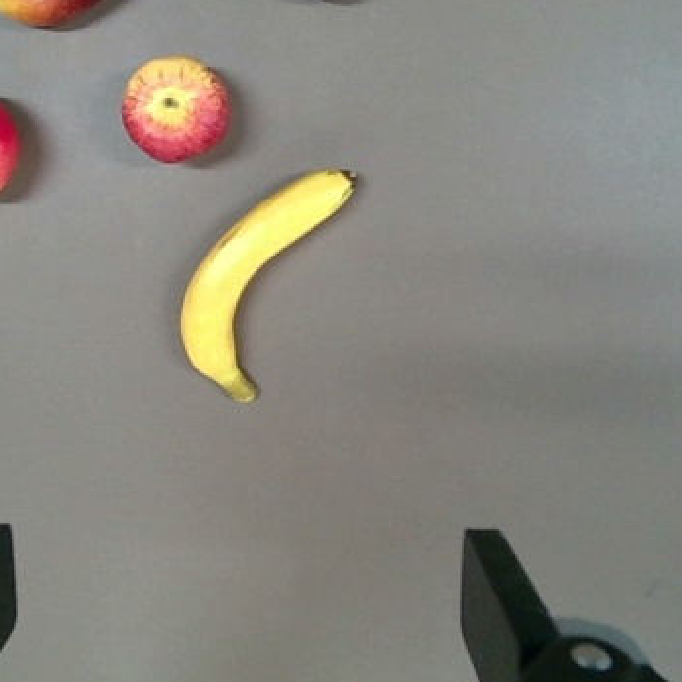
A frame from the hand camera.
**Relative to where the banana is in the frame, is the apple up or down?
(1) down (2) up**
2

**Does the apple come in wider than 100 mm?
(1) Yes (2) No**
2

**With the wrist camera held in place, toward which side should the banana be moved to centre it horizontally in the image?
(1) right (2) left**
1

